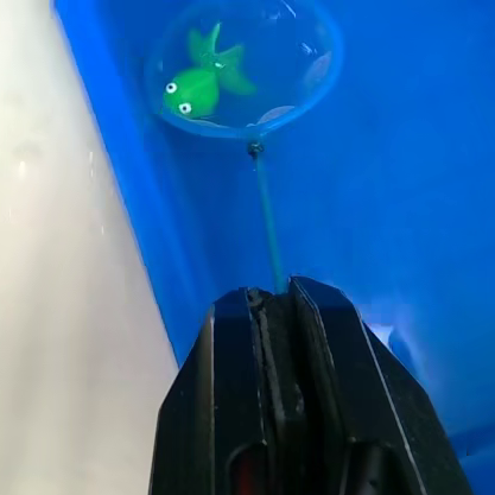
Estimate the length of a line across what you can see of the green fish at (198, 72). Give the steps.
Actual size ~ 2.6 cm
Endpoints: (171, 81), (241, 60)
Apparent size = sqrt((241 - 171)**2 + (81 - 60)**2) = 73 px
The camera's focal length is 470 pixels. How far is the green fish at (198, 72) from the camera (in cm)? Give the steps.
Distance = focal length * actual size / apparent size = 470 * 2.6 / 73 = 16.7 cm
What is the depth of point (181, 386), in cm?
6.4
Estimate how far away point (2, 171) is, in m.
0.206
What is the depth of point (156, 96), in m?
0.160
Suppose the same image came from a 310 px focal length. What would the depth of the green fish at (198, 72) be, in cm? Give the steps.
Distance = focal length * actual size / apparent size = 310 * 2.6 / 73 = 11.0 cm
